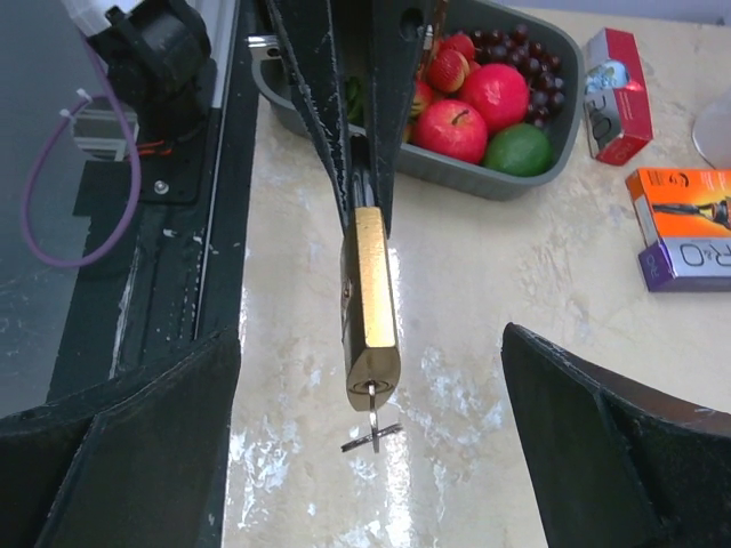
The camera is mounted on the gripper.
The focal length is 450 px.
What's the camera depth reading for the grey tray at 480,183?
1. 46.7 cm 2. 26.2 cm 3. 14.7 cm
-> 1
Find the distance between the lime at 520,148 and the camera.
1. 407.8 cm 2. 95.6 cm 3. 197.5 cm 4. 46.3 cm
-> 4
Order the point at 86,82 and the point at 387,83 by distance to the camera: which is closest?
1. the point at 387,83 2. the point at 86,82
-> 1
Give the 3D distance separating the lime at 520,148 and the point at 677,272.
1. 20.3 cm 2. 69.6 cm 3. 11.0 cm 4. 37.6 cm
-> 1
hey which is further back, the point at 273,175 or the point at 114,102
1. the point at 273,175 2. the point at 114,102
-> 1
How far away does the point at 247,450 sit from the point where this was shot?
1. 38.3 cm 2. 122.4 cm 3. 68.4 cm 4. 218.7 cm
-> 1
